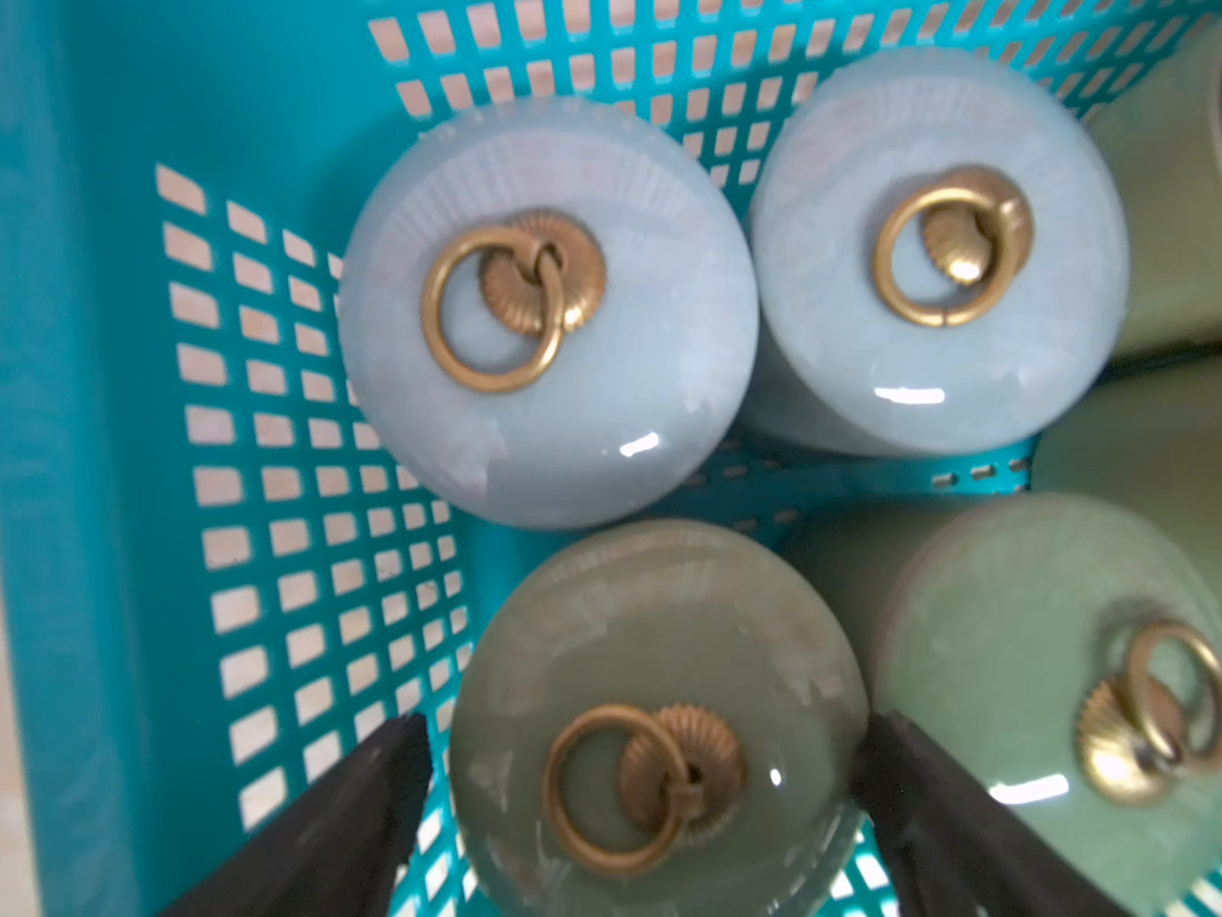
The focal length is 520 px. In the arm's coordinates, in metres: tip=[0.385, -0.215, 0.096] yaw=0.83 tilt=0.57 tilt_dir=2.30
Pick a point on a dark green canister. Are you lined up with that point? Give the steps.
Dark green canister: pixel (653, 715)
Where the gripper would land: (640, 743)
Error right in the image ≈ 0.002 m
Error up in the image ≈ 0.010 m
Image right, in the arm's axes = (cos(yaw), sin(yaw)) = (cos(0.83), sin(0.83)) = (0.675, 0.738)
Image up, in the arm's axes = (-sin(yaw), cos(yaw)) = (-0.738, 0.675)
Move = error right · image right + error up · image up = 0.002 · (0.675, 0.738) + 0.010 · (-0.738, 0.675) = (-0.006, 0.008) m
New position = tip + move = (0.385, -0.215) + (-0.006, 0.008) = (0.379, -0.207) m
Length of the move = √((-0.006)² + 0.008²) = 0.010 m
Lined up (within 0.02 m)? 0.010 < 0.02, so yes
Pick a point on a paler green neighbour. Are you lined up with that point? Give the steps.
Paler green neighbour: pixel (1067, 699)
Where the gripper would land: (640, 743)
Error right in the image ≈ 0.080 m
Error up in the image ≈ 0.007 m
Image right, in the arm's axes = (cos(yaw), sin(yaw)) = (cos(0.83), sin(0.83)) = (0.675, 0.738)
Image up, in the arm's axes = (-sin(yaw), cos(yaw)) = (-0.738, 0.675)
Move = error right · image right + error up · image up = 0.080 · (0.675, 0.738) + 0.007 · (-0.738, 0.675) = (0.049, 0.064) m
New position = tip + move = (0.385, -0.215) + (0.049, 0.064) = (0.434, -0.151) m
Length of the move = √(0.049² + 0.064²) = 0.081 m
Lined up (within 0.02 m)? 0.081 ≥ 0.02, so no
